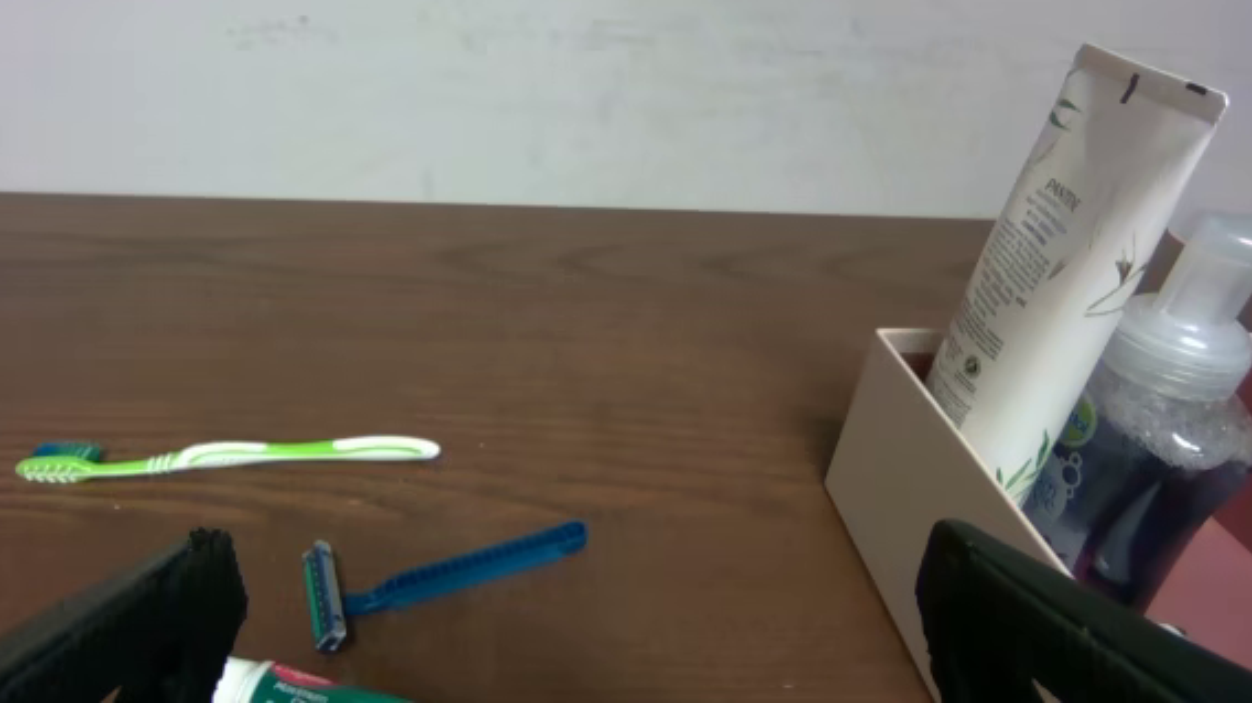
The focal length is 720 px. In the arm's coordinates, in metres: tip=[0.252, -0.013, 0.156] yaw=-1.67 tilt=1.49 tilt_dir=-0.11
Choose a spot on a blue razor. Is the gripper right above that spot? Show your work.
Blue razor: pixel (516, 556)
Spot straight below the gripper: below the picture
Error right in the picture ≈ -0.006 m
Error up in the picture ≈ 0.142 m
Picture right, in the arm's axes = (cos(yaw), sin(yaw)) = (cos(-1.67), sin(-1.67)) = (-0.099, -0.995)
Picture up, in the arm's axes = (-sin(yaw), cos(yaw)) = (0.995, -0.099)
Move = error right * picture right + error up * picture up = -0.006 * (-0.099, -0.995) + 0.142 * (0.995, -0.099) = (0.142, -0.008) m
Target = tip + move = (0.252, -0.013) + (0.142, -0.008) = (0.394, -0.021) m
Distance to move = sqrt(0.142^2 + (-0.008)^2) = 0.142 m
Lined up (within 0.02 m)? 0.142 >= 0.02, so no
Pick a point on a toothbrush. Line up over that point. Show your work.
Toothbrush: pixel (65, 461)
Spot straight below the gripper: below the picture
Error right in the picture ≈ -0.218 m
Error up in the picture ≈ 0.181 m
Picture right, in the arm's axes = (cos(yaw), sin(yaw)) = (cos(-1.67), sin(-1.67)) = (-0.099, -0.995)
Picture up, in the arm's axes = (-sin(yaw), cos(yaw)) = (0.995, -0.099)
Move = error right * picture right + error up * picture up = -0.218 * (-0.099, -0.995) + 0.181 * (0.995, -0.099) = (0.202, 0.199) m
Target = tip + move = (0.252, -0.013) + (0.202, 0.199) = (0.454, 0.186) m
Distance to move = sqrt(0.202^2 + 0.199^2) = 0.284 m
Lined up before moving (within 0.02 m)? 0.284 >= 0.02, so no
